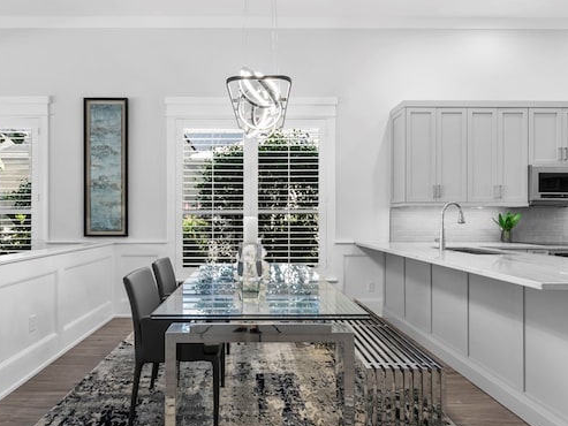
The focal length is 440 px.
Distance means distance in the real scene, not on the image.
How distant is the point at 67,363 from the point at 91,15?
370 centimetres

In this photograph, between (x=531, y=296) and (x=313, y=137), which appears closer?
(x=531, y=296)

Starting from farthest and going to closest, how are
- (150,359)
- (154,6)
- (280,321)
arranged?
(154,6), (150,359), (280,321)

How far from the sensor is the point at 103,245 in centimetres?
450

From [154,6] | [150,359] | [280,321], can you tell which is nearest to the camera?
[280,321]

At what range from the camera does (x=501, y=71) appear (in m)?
5.17

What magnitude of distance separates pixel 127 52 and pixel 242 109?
2741 mm

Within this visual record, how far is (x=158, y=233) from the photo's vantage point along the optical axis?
193 inches

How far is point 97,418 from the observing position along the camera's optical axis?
7.65 ft

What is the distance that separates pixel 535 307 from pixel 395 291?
225 cm

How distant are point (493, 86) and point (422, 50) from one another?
0.92 meters

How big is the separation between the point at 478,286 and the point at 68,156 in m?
4.30

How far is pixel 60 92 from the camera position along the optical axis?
482cm

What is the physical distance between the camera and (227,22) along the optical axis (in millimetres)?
4899

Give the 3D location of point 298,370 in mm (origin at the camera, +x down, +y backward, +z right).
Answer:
(1131, -3160, 104)

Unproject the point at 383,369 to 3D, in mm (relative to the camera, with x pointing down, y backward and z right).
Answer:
(706, -2009, 445)

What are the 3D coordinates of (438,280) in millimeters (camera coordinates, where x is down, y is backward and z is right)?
(545, -3618, 1240)

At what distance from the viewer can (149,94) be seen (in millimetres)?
4885

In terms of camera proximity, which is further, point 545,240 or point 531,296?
point 545,240

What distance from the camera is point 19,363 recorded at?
2836 mm

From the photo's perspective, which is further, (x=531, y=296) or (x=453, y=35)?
(x=453, y=35)

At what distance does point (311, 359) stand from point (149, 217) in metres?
2.54

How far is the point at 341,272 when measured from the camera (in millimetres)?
5056
